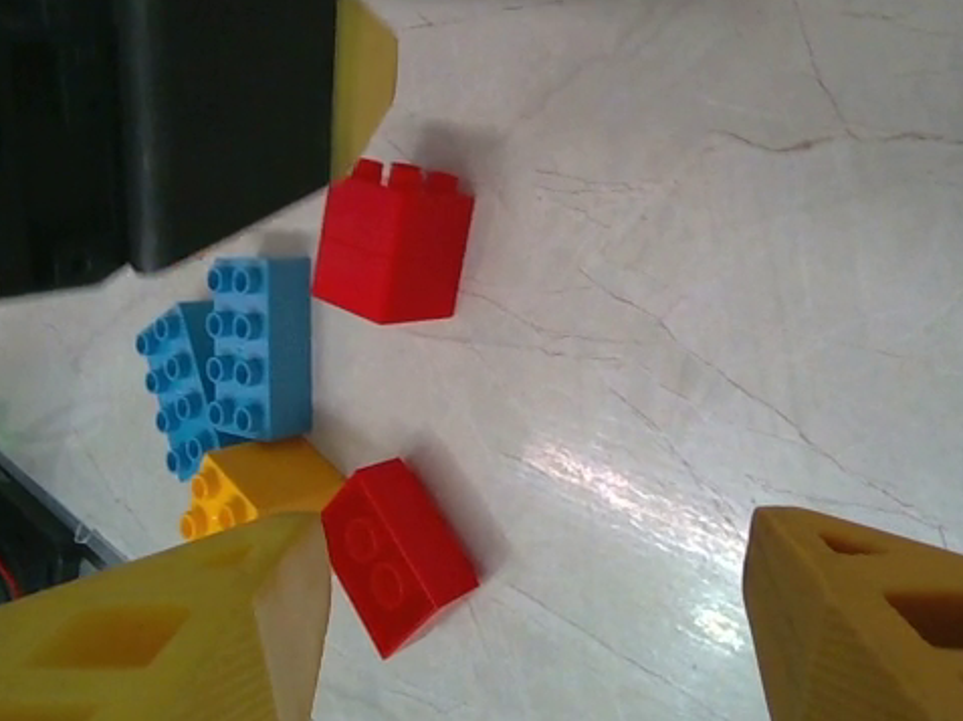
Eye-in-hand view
A tight bounding box around the red lego @ 402,566 must grow to also include the yellow-orange brick @ 245,483. Which side edge has to be pushed outward, the right or left one? left
To approach the yellow-orange brick @ 245,483 from the side away from the red lego @ 402,566, do I come in from the left or right, in the camera view? left
Which side of the gripper, from the camera's view, would a correct description put the blue lego @ 259,322 on, left or right? left
From the wrist camera's view, which side of the blue lego @ 259,322 faces toward the gripper: left or right? right
